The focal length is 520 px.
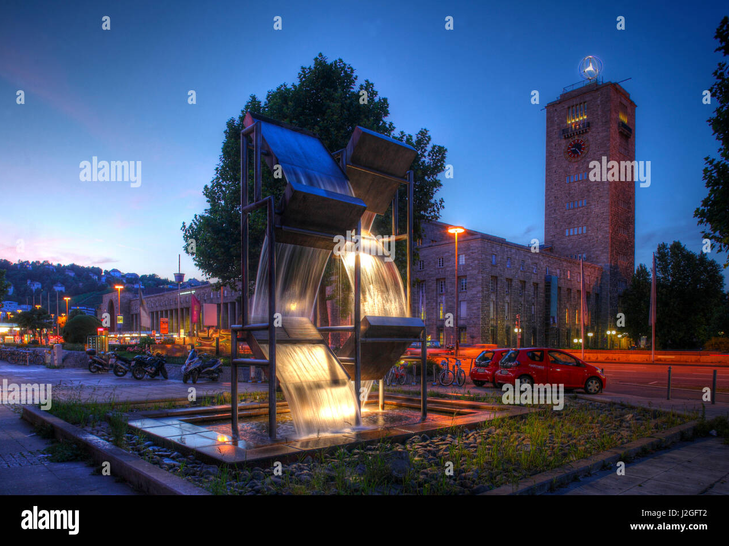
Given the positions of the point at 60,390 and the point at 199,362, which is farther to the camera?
the point at 199,362

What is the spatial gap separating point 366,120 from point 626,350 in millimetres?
28442

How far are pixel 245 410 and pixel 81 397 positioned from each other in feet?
17.9

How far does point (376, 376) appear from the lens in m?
9.44

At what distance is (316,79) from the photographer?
2367 cm

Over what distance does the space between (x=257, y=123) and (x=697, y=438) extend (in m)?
8.91

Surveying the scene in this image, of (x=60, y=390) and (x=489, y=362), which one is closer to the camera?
(x=60, y=390)

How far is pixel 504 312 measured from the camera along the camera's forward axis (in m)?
62.0

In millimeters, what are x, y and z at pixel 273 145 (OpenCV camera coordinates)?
(-1455, -2034, 8257)

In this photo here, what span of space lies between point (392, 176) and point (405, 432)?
479cm

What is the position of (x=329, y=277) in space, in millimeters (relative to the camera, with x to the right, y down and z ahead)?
(-1652, 223, 24187)

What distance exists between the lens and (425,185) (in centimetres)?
2419

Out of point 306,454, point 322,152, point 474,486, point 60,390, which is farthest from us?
point 60,390

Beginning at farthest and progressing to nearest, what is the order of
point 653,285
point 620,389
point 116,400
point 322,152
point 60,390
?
point 653,285 → point 620,389 → point 60,390 → point 116,400 → point 322,152

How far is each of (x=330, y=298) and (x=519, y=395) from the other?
50.2ft

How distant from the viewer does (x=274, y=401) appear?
727cm

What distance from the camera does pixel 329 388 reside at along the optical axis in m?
8.23

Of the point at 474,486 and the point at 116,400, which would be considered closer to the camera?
the point at 474,486

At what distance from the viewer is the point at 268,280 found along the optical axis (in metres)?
8.71

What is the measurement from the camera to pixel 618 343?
78.2m

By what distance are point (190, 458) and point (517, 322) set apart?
57.7 m

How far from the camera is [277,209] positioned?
7823 millimetres

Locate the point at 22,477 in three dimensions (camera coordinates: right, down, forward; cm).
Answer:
(-381, 228, 577)
